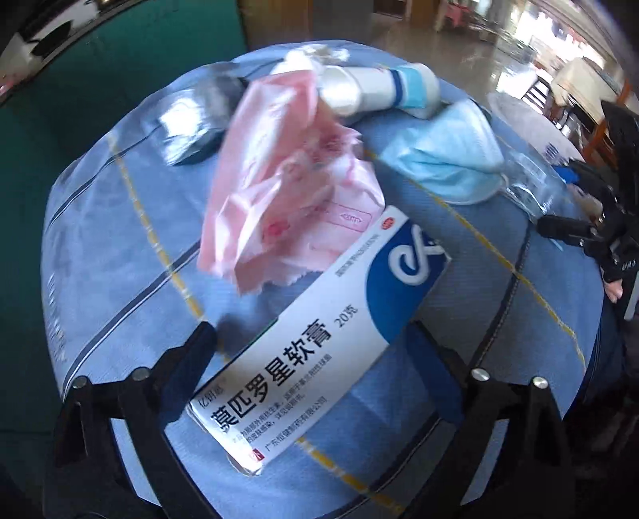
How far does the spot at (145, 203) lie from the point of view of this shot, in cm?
About 15.5 centimetres from the camera.
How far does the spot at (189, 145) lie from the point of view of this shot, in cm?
About 14.6 centimetres from the camera.
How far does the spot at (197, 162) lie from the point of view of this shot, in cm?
About 16.7 centimetres from the camera.
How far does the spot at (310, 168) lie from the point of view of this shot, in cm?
About 11.2 centimetres from the camera.
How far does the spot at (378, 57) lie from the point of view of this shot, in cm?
About 25.5 centimetres from the camera.
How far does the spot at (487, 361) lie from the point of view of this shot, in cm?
About 10.3 centimetres from the camera.
